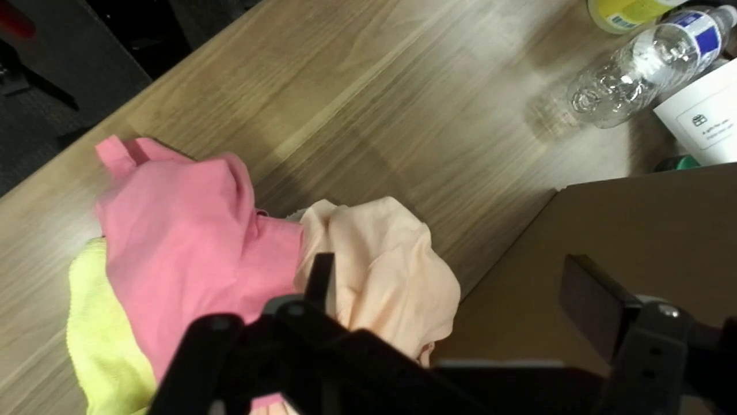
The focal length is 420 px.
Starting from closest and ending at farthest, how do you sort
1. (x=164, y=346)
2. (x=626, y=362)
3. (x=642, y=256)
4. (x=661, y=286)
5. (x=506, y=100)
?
(x=626, y=362), (x=164, y=346), (x=661, y=286), (x=642, y=256), (x=506, y=100)

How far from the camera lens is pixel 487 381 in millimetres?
91

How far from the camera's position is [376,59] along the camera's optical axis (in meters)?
0.400

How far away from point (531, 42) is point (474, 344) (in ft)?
1.006

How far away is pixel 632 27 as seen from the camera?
43.5cm

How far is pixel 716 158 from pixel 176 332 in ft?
1.654

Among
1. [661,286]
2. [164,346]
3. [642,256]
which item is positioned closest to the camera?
[164,346]

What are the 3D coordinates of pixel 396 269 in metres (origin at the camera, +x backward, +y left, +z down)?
(-0.268, -0.017, 0.038)

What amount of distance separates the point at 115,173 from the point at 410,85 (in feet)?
0.864

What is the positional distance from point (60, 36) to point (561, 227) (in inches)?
47.25

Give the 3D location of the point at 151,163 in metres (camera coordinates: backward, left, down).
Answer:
(-0.258, 0.134, -0.028)

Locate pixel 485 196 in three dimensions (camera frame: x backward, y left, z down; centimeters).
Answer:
(-42.2, -11.5, -1.4)

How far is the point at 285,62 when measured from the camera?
382 millimetres

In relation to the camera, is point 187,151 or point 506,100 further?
point 506,100

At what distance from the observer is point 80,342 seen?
28.7 centimetres

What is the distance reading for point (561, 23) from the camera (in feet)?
1.453

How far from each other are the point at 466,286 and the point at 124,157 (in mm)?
315

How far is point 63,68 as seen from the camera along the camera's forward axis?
3.343 feet

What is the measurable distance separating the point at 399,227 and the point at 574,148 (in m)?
0.269

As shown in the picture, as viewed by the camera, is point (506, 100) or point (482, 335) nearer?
point (482, 335)

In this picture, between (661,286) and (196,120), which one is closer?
(661,286)

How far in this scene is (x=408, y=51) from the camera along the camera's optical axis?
0.407 meters

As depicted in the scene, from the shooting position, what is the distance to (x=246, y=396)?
113 millimetres
